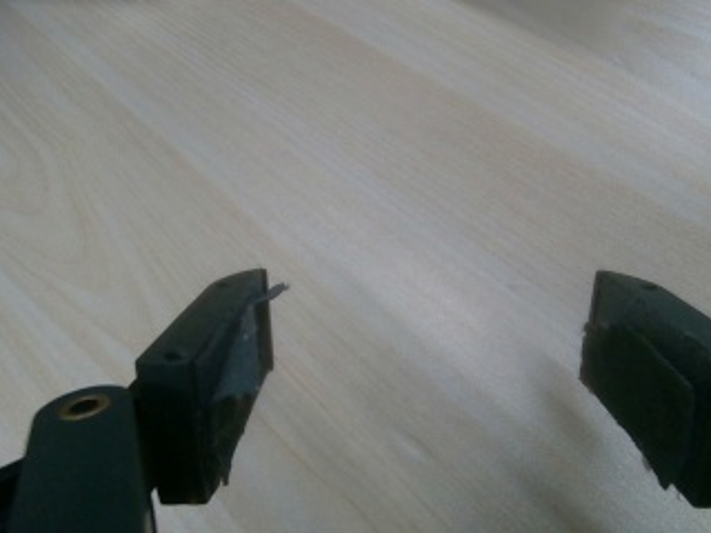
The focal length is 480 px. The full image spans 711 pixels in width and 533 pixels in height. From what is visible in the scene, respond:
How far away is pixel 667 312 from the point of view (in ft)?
0.24

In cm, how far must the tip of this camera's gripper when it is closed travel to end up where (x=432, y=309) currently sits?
2.4

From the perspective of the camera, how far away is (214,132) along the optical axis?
180mm

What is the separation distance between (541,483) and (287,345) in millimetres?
73

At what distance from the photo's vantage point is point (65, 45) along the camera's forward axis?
0.22 metres

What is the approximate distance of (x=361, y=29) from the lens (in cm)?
19.1

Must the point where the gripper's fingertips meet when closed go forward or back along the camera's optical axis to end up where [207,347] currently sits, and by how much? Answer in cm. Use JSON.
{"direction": "back", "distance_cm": 4.4}

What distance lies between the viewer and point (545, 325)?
12.6 centimetres

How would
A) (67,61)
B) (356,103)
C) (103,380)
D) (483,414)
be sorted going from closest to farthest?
(483,414) → (103,380) → (356,103) → (67,61)

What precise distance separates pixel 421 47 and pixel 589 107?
0.07 meters

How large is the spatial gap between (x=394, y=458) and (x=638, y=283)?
0.229ft

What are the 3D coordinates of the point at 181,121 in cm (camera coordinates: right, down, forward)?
(-6.5, -5.5, 18.5)

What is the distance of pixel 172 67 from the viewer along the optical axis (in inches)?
7.88

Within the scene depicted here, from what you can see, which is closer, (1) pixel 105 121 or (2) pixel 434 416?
(2) pixel 434 416

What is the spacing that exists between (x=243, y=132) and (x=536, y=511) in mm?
150

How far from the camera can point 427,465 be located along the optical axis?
11.6cm

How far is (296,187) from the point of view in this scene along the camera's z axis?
161 millimetres

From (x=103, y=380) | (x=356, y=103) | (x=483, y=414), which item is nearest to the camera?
(x=483, y=414)

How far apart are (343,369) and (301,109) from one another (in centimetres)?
9.8

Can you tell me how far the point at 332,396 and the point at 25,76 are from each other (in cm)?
19.8

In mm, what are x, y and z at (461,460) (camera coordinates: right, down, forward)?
(26, 47, 115)

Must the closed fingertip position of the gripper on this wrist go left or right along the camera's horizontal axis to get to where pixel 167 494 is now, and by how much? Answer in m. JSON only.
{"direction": "left", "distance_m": 0.042}

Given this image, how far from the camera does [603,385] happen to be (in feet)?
0.28

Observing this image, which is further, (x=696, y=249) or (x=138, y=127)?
(x=138, y=127)

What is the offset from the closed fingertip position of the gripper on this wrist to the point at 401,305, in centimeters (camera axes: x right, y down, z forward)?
(-0.2, 0.5, 2.4)

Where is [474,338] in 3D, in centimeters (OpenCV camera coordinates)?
(3.2, 1.9, 12.8)

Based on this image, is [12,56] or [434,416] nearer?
[434,416]
